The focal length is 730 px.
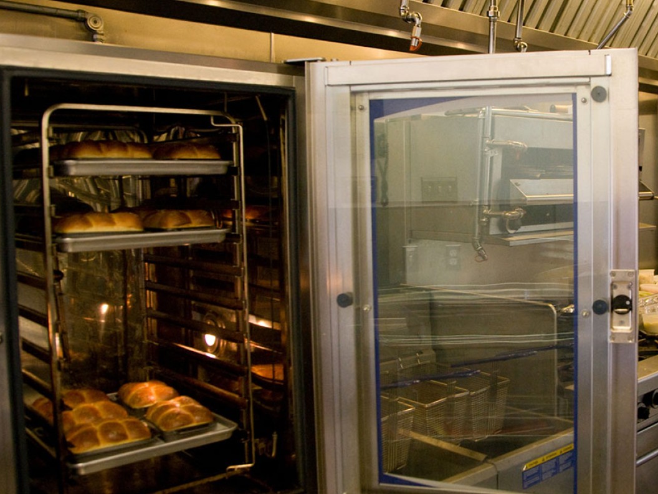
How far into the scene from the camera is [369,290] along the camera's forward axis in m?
1.98

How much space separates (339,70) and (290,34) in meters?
0.68

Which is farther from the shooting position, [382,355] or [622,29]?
[622,29]

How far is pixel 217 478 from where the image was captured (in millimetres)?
2089

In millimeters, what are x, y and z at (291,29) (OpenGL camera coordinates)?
(-124, 730, -2440)

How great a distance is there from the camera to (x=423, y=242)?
204 cm

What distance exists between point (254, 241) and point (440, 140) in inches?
27.0

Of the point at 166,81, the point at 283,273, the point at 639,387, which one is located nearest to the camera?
the point at 166,81

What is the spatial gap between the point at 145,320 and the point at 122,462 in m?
0.72

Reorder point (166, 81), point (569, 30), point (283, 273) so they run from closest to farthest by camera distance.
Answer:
point (166, 81) < point (283, 273) < point (569, 30)

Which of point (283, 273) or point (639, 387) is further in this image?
point (639, 387)

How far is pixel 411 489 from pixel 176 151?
45.2 inches

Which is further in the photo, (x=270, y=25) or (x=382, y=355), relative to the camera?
(x=270, y=25)

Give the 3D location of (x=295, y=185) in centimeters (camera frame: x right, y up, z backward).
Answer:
(-9, 16, -196)

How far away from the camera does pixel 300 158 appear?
77.2 inches

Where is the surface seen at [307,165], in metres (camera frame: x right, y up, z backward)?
(-0.06, 0.22, -1.95)

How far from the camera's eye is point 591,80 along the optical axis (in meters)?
1.89

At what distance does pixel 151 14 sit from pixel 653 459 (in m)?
2.32

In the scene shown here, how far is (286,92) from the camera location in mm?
1927

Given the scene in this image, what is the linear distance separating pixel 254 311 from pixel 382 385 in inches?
20.7

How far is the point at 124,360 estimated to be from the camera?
2.46 m

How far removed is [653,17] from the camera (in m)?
3.70

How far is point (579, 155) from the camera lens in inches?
76.2
